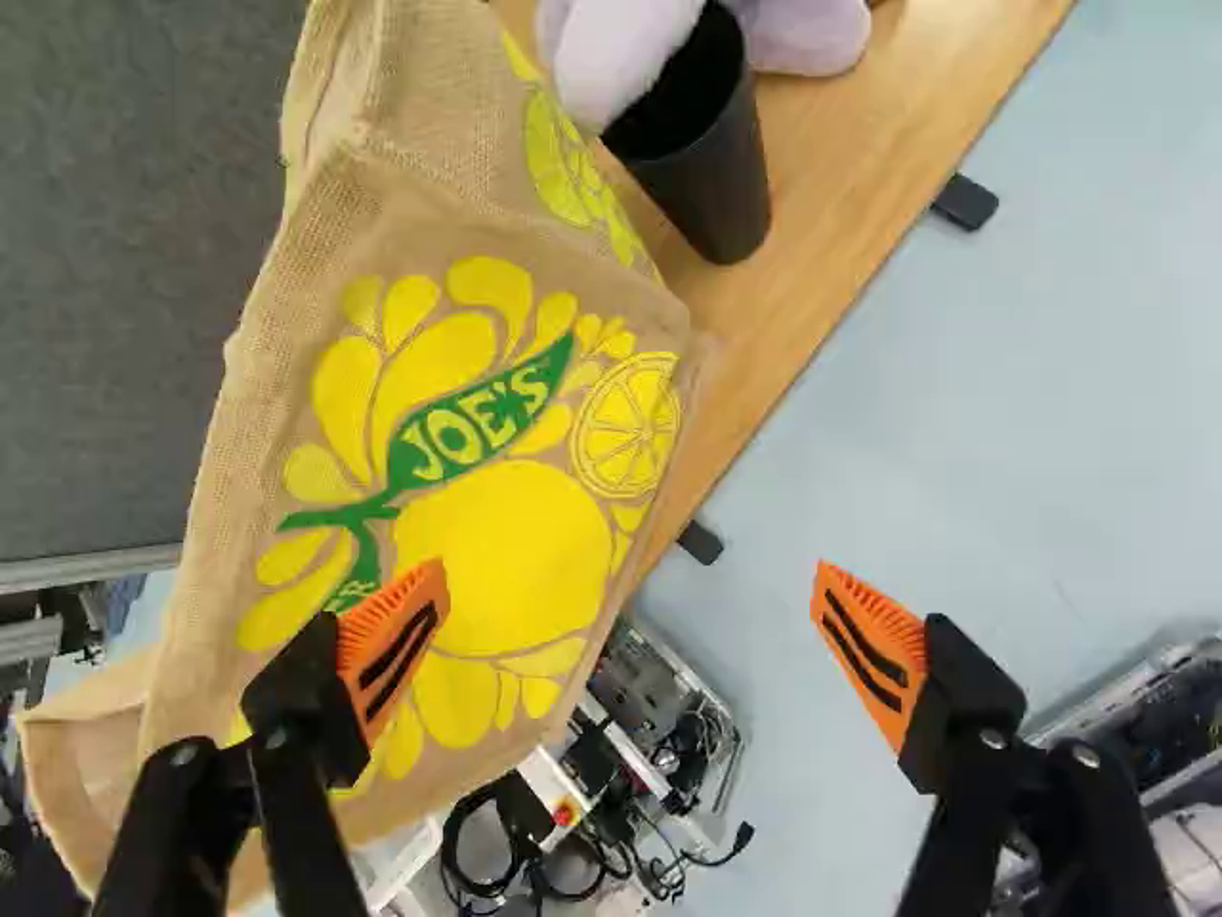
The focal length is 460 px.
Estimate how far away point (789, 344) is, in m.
0.38
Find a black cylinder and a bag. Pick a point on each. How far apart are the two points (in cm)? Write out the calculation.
Black cylinder: pixel (684, 157), depth ≈ 24.1 cm
Bag: pixel (461, 367), depth ≈ 25.5 cm
Offset in the image plane ≈ 16.4 cm
Depth offset = 25.5 - 24.1 = 1.4 cm
Distance = √(offset in the image plane² + depth offset²) = √(16.4² + 1.4²) = 16.5 cm
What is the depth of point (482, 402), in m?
0.28
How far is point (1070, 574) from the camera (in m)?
0.84
